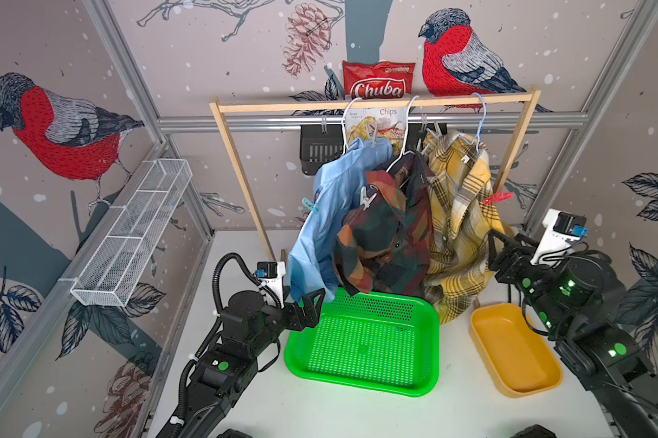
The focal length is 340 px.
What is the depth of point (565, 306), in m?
0.47
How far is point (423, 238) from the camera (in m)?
0.97
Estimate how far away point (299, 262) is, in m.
0.69
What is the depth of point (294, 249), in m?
0.67
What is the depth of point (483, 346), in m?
0.87
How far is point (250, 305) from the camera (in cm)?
55.2
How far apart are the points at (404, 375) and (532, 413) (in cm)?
32.1
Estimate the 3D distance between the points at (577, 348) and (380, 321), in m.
0.58
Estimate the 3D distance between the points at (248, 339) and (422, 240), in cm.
58.3
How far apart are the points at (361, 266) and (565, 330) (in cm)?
40.4
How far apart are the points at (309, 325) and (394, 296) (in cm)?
33.9
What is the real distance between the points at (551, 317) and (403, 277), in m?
0.50
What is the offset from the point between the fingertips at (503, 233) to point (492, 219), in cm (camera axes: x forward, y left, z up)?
1.9, 1.4, 3.0
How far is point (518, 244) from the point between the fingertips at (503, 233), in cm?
8.7
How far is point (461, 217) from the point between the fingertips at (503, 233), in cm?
9.5
